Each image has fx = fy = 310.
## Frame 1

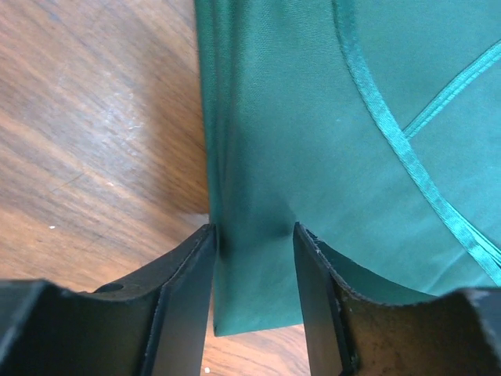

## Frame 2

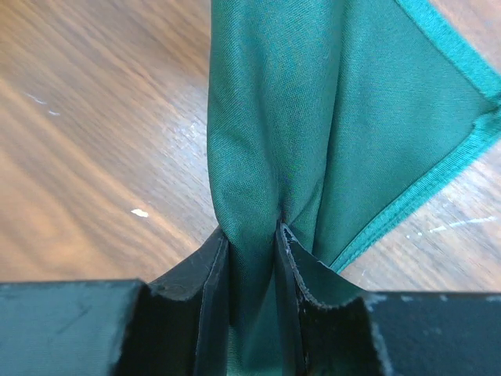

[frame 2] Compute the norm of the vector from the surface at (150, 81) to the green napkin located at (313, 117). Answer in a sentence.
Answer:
The distance is about 8.5 centimeters.
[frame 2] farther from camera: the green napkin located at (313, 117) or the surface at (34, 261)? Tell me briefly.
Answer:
Looks like the surface at (34, 261).
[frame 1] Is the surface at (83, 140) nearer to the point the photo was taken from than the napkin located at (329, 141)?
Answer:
yes
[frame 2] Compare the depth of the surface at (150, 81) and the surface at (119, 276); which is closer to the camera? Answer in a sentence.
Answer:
The surface at (150, 81) sits closer.
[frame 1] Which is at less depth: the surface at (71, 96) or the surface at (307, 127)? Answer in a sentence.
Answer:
The surface at (71, 96) is in front.
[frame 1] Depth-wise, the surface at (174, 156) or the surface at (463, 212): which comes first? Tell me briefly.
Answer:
The surface at (174, 156).
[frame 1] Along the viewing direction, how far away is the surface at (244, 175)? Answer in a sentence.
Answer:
I'd estimate 14.9 centimeters.
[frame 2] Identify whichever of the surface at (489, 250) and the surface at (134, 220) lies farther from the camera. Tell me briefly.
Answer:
The surface at (134, 220), I'd say.
